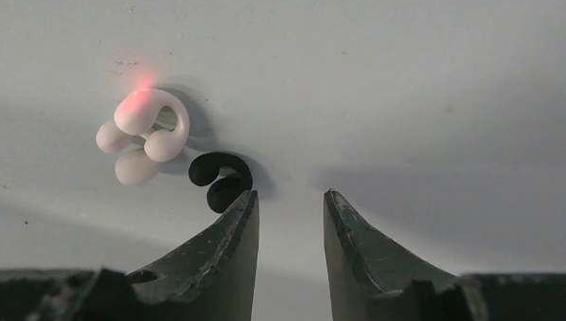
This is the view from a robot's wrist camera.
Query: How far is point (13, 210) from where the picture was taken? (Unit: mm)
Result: Close to 210 mm.
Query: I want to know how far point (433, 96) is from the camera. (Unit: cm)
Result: 13.8 cm, roughly.
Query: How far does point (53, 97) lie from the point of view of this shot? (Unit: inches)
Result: It's 6.2 in away.
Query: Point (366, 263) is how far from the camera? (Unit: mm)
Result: About 80 mm from the camera.
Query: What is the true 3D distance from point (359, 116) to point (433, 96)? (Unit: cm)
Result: Looks like 2.6 cm.
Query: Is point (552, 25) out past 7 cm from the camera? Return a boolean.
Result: True
